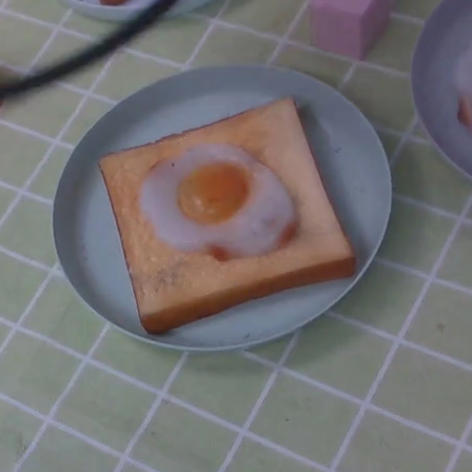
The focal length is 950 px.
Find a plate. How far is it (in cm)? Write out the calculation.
Location: (196, 98)
Opposite edges: (53, 208), (390, 208)
Apparent size = 390 − 53 = 337 px
Actual size ≈ 18.8 cm
Distance = focal length × actual size / apparent size = 950 × 18.8 / 337 = 53.0 cm
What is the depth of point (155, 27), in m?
0.618
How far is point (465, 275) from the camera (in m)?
0.495
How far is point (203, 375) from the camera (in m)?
0.504
